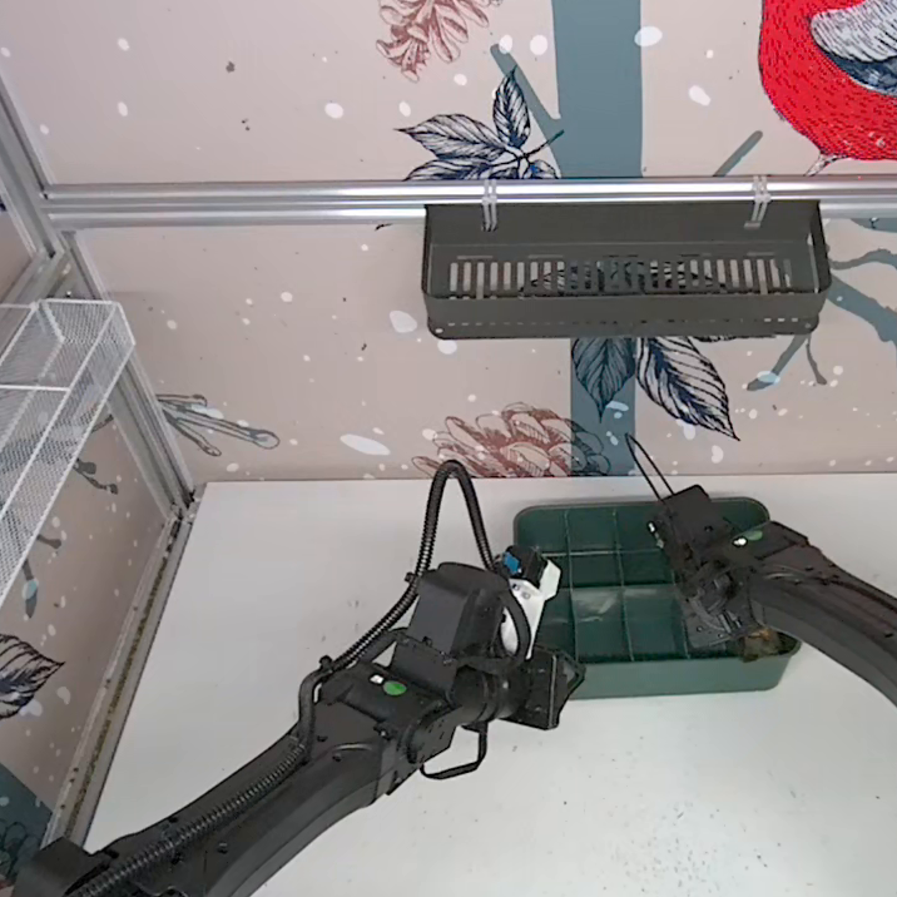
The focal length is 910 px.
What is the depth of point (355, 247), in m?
1.016
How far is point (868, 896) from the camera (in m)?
0.877
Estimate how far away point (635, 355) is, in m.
1.129
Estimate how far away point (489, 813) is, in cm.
93.1
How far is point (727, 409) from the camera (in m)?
1.194
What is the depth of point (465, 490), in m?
0.727
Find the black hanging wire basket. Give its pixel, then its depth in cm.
(505, 281), 106.8 cm
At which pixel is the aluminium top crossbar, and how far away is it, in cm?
(725, 199), 92.2 cm
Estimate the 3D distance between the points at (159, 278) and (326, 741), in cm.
73.2
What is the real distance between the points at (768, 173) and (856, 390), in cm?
33.1
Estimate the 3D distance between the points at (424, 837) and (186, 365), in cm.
63.6
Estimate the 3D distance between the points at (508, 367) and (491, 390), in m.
0.036
